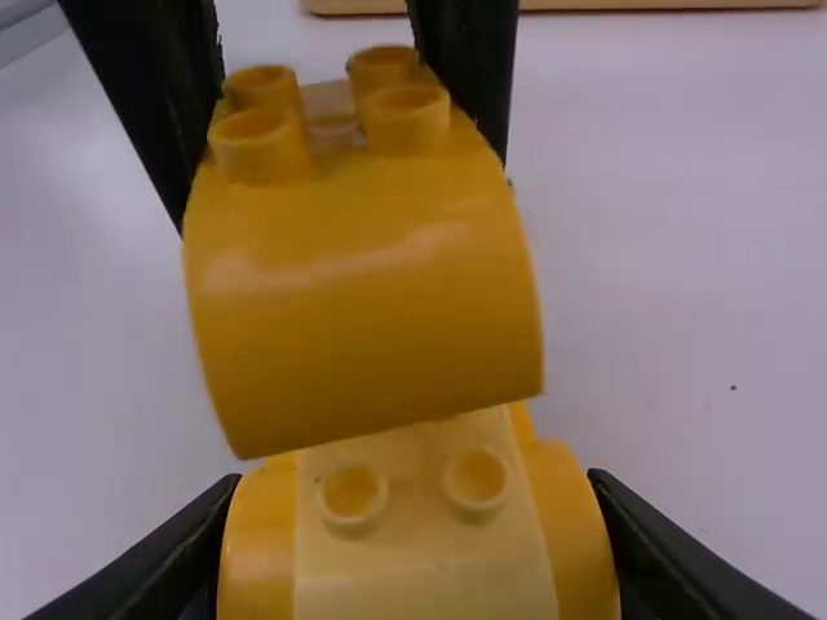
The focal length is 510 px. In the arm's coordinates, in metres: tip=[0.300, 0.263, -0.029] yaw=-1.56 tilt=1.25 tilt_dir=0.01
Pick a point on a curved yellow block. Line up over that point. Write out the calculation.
Curved yellow block: pixel (363, 286)
Spot straight below the gripper: (418, 501)
Gap right in the image ≈ -0.005 m
Gap up in the image ≈ -0.006 m, ignoring height (the point only appears above the landing spot because of the viewpoint)
Image right, in the arm's axes = (cos(yaw), sin(yaw)) = (cos(-1.56), sin(-1.56)) = (0.011, -1.000)
Image up, in the arm's axes = (-sin(yaw), cos(yaw)) = (1.000, 0.011)
Move = gap right × image right + gap up × image up = -0.005 × (0.011, -1.000) + (-0.006) × (1.000, 0.011) = (-0.006, 0.005) m
New position = tip + move = (0.300, 0.263) + (-0.006, 0.005) = (0.294, 0.268) m
Length of the move = √((-0.006)² + 0.005²) = 0.008 m
Lined up before moving (within 0.02 m)? 0.008 < 0.02, so yes
